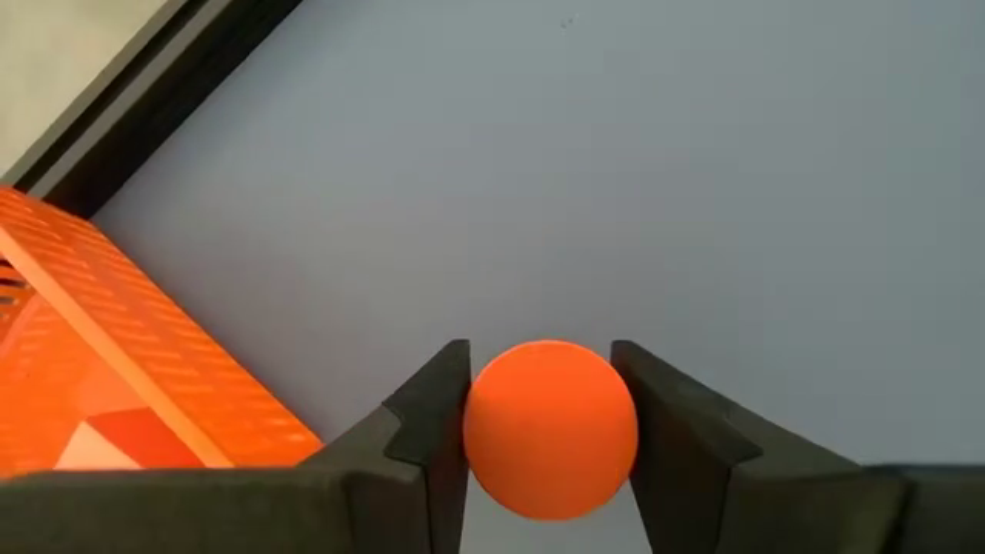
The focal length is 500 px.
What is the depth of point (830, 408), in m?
0.127
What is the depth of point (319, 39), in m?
0.168
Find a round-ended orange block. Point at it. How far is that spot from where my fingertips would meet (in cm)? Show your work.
Where the fingertips would meet: pixel (542, 369), depth ≈ 11.0 cm
Round-ended orange block: pixel (548, 425), depth ≈ 8.1 cm
Ahead = object depth − fingertip depth = 8.1 − 11.0 = -2.9 cm
Right of the fingertips ≈ -0.2 cm
Down from the fingertips ≈ 0.4 cm
Distance = √(ahead² + right² + down²) = √((-2.9)² + (-0.2)² + 0.4²) = 2.9 cm
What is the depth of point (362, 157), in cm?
16.1
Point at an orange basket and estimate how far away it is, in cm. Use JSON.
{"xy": [151, 370], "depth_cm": 11.0}
